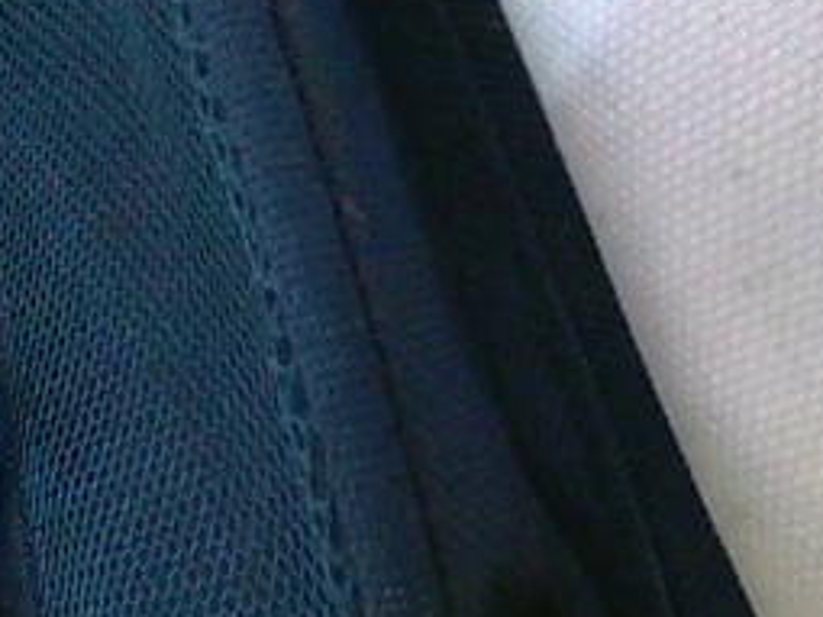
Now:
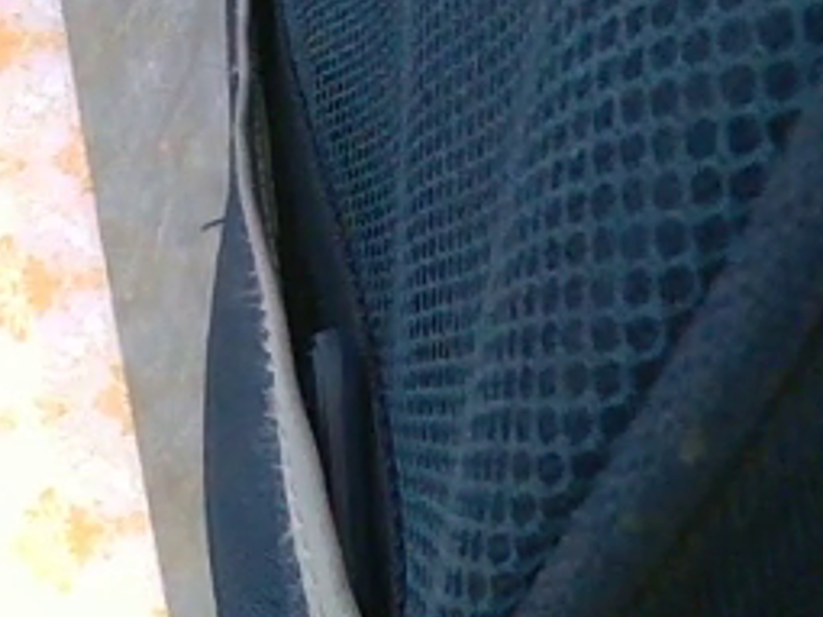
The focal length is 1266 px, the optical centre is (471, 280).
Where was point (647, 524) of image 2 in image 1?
moved
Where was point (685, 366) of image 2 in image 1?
moved
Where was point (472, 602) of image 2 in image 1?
moved
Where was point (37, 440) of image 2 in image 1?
out of view
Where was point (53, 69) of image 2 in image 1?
out of view
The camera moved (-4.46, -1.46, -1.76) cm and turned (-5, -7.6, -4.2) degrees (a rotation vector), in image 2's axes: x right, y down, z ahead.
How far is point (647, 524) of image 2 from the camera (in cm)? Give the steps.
Same point in image 1: it moved, so can't triangulate
Depth by eye ≈ 6.5 cm
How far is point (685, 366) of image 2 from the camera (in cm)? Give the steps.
Same point in image 1: it moved, so can't triangulate
Depth by eye ≈ 6.5 cm
